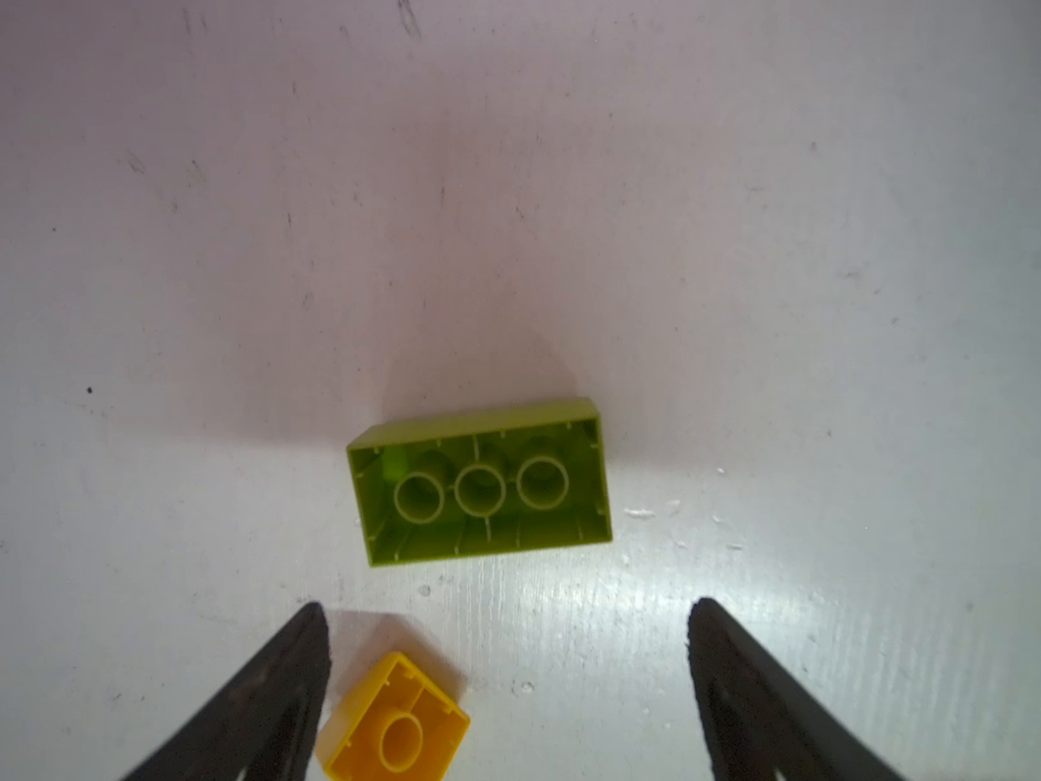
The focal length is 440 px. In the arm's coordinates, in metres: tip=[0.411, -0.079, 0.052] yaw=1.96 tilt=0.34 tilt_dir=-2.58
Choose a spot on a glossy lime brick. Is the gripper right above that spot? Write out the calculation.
Glossy lime brick: pixel (492, 481)
Going straight down, the gripper lands at: (506, 539)
Offset right in the image ≈ -0.003 m
Offset up in the image ≈ 0.023 m
Image right, in the arm's axes = (cos(yaw), sin(yaw)) = (cos(1.96), sin(1.96)) = (-0.379, 0.925)
Image up, in the arm's axes = (-sin(yaw), cos(yaw)) = (-0.925, -0.379)
Move = offset right * image right + offset up * image up = -0.003 * (-0.379, 0.925) + 0.023 * (-0.925, -0.379) = (-0.020, -0.011) m
Goal = tip + move = (0.411, -0.079) + (-0.020, -0.011) = (0.391, -0.090) m
Length of the move = sqrt((-0.020)^2 + (-0.011)^2) = 0.023 m
Lined up (within 0.02 m)? 0.023 >= 0.02, so no
